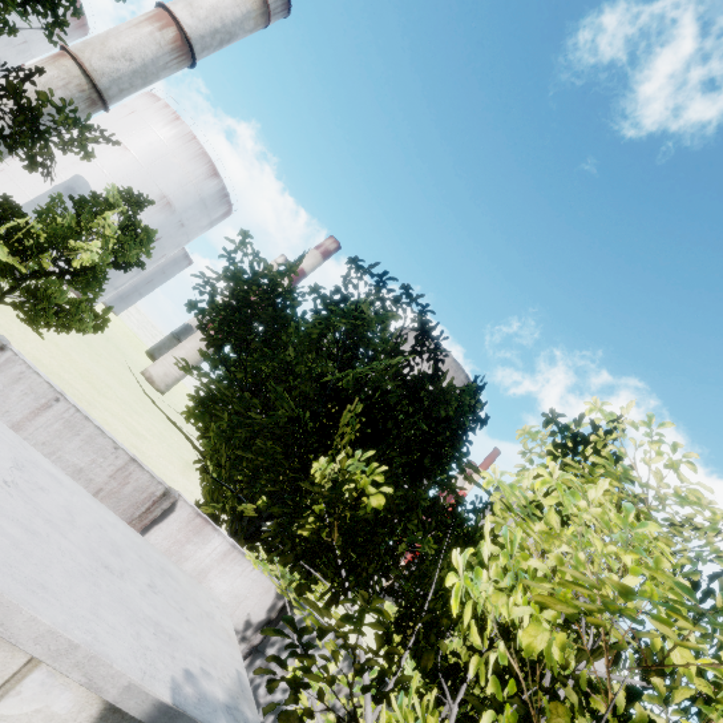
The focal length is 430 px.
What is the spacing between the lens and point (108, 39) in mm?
43486

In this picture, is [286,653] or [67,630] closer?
[67,630]

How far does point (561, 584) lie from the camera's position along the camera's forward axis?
173 centimetres

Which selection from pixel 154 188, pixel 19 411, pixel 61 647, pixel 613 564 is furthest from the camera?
pixel 154 188

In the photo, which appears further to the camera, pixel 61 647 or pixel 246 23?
pixel 246 23

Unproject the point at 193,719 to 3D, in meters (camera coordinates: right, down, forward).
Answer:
(-1.16, 2.51, 3.01)

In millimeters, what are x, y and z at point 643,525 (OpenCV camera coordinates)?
(1816, 1054, 2614)

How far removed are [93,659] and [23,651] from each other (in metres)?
0.39

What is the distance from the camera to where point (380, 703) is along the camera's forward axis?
12.5 feet

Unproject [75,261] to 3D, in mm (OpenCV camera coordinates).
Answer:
(-8228, -2886, 12817)

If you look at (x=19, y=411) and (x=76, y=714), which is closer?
(x=76, y=714)

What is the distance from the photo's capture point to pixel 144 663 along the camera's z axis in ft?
9.97

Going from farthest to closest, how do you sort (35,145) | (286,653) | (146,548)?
(35,145), (286,653), (146,548)

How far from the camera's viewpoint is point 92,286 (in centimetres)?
1408

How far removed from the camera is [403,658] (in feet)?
14.4

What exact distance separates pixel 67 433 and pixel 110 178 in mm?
86753

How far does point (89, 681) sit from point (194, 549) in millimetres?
4133

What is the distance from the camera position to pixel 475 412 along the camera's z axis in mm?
9198

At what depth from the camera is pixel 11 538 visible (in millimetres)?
2968

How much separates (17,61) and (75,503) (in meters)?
112

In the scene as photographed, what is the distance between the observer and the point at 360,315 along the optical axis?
22.6 ft

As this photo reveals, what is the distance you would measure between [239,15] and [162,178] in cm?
3877

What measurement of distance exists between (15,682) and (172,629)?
1253 millimetres
